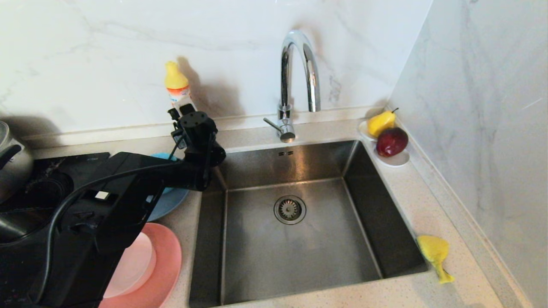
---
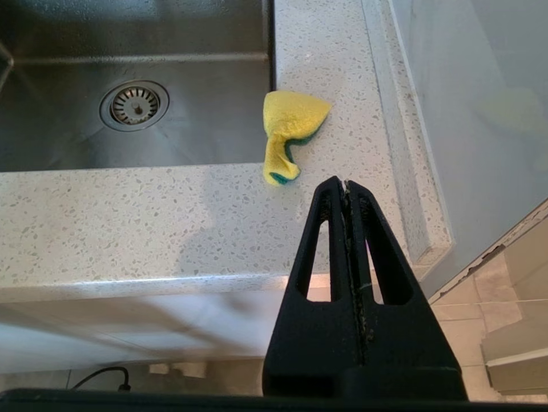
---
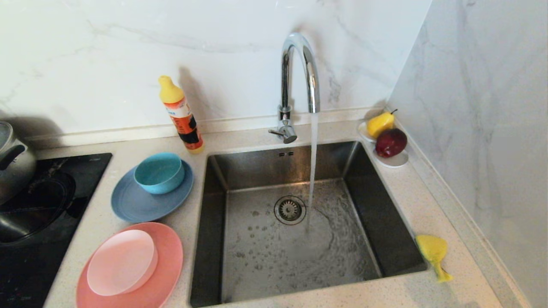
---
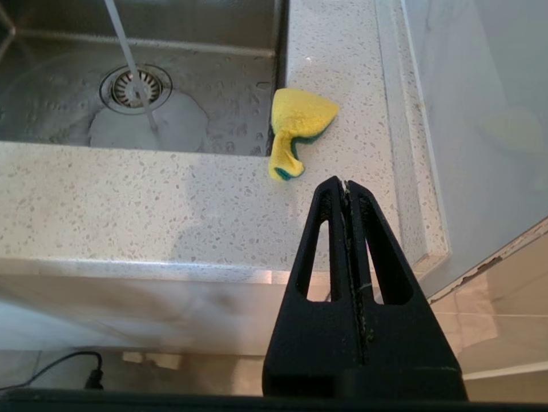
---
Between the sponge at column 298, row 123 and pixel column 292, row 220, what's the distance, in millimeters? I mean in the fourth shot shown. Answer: 94mm
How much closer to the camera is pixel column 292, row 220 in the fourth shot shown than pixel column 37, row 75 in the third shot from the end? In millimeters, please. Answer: 378mm
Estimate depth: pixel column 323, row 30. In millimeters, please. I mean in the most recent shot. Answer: 445mm
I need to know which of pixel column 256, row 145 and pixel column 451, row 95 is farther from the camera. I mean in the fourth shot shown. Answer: pixel column 256, row 145
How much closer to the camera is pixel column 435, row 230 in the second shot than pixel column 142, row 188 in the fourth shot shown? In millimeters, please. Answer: 58mm
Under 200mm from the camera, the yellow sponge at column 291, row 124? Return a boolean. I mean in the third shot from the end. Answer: false
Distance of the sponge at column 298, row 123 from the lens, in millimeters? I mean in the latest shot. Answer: 341mm
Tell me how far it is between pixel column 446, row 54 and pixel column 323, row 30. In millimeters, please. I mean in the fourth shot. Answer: 189mm
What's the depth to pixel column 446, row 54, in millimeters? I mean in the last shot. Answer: 300mm
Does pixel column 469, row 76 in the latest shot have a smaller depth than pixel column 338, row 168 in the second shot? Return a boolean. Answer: true
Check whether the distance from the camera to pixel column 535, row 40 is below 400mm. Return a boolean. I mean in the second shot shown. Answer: true
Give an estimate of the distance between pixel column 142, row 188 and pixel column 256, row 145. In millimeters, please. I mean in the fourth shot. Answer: 265mm
